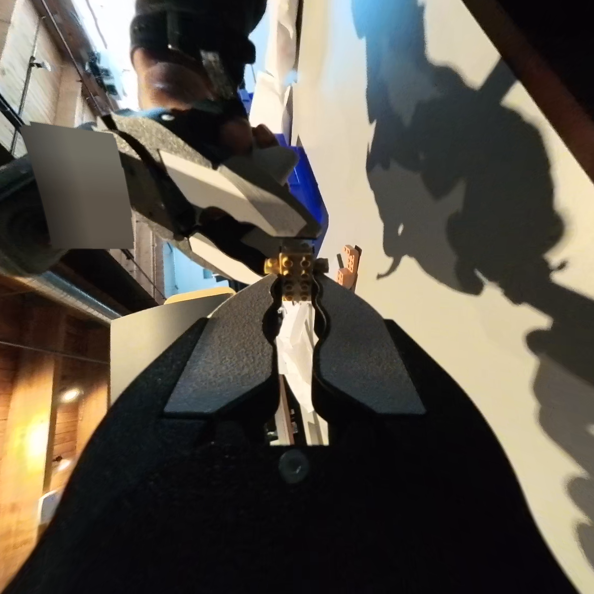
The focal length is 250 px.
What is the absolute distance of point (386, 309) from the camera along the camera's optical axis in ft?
0.875

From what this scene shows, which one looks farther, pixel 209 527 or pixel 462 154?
pixel 462 154

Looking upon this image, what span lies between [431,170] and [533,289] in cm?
10.9

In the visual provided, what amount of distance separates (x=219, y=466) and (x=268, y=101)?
618 millimetres

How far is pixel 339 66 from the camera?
297 mm

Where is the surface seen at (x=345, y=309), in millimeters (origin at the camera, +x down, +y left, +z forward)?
(5, -19, 99)

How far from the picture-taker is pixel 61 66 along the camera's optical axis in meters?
4.514

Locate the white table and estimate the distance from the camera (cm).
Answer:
(461,331), 18.0 cm

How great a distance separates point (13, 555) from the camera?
2374 mm

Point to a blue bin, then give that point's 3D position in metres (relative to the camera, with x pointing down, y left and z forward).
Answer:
(308,182), at (-0.195, -0.019, 0.426)

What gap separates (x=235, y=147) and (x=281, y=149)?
0.087 ft

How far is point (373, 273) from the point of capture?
0.925 feet

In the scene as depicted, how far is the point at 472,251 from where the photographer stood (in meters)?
0.165

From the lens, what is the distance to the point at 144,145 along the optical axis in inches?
5.28

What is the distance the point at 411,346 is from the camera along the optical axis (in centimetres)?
8.2

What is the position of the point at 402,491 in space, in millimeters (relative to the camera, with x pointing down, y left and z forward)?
(36, -19, 46)

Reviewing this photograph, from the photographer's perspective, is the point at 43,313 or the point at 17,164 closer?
the point at 17,164

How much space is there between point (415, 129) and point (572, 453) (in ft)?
0.753

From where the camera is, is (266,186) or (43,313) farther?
(43,313)
